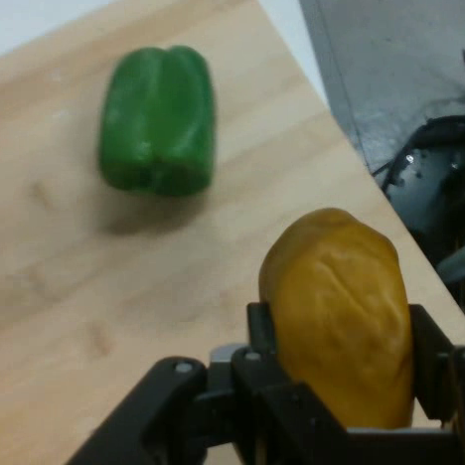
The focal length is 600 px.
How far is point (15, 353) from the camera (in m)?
0.36
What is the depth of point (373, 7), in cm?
115.8
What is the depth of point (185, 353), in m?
0.36
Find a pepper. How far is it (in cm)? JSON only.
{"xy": [157, 141], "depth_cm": 33.0}
